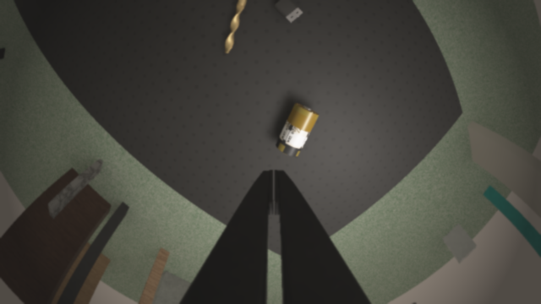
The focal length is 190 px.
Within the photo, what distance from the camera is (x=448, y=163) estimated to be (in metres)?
1.154

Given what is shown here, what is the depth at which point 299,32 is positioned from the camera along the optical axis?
0.208 meters

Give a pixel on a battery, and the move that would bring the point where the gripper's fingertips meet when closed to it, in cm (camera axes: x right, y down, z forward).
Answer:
(297, 130), offset (3.0, -4.1, 10.0)

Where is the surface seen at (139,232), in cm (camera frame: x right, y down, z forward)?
(-116.7, 71.7, 135.2)

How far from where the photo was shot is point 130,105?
0.775 ft

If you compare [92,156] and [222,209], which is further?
[92,156]

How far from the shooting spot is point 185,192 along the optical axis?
1.001 feet

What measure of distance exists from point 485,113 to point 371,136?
195.9 cm

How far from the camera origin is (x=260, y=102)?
246mm

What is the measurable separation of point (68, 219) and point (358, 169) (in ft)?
5.764

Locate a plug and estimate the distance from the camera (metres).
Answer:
(287, 9), 0.187 metres

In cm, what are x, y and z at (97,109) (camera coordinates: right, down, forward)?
(-29.3, -7.2, 23.3)

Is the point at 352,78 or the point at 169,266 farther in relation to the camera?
the point at 169,266

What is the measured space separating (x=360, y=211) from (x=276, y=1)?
37.5 centimetres

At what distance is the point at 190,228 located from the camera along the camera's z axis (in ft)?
4.285

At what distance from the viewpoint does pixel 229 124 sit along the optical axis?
0.845ft

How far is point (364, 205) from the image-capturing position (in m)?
0.332

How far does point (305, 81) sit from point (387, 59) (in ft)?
0.425

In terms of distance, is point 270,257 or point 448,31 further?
point 270,257
